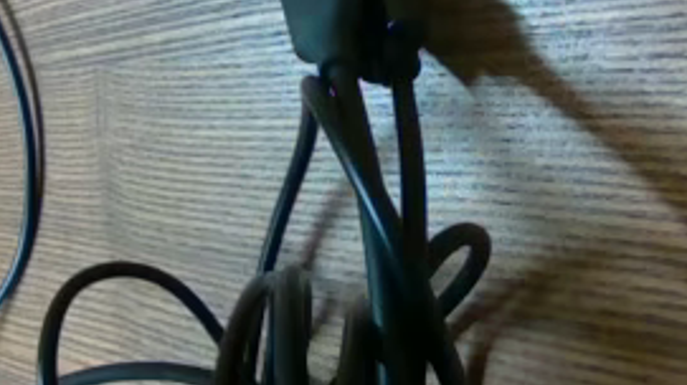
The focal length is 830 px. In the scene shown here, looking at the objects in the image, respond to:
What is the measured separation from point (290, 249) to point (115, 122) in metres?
0.067

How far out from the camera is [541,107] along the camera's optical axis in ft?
0.446

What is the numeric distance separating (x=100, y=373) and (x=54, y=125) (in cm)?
7.2

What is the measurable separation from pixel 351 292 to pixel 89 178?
0.094m

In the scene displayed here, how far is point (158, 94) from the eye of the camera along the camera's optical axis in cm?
20.0

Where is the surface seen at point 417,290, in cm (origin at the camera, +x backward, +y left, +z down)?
(-11.2, -1.0, 1.3)

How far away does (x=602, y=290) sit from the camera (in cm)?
13.2

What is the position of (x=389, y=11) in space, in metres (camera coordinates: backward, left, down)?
(-0.132, -0.007, -0.029)

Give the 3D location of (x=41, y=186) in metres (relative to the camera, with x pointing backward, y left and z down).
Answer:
(-0.241, 0.090, -0.002)

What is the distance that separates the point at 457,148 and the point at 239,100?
0.187ft

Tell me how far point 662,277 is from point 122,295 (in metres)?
0.143

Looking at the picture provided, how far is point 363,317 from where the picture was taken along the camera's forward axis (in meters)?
0.114

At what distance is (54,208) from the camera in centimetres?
23.8

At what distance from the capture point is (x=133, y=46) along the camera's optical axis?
0.672 feet

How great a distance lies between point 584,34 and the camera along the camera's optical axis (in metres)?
0.130

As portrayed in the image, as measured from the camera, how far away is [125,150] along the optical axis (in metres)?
0.212

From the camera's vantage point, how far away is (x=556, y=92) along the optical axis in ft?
0.440

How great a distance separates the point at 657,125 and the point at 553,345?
0.040 metres
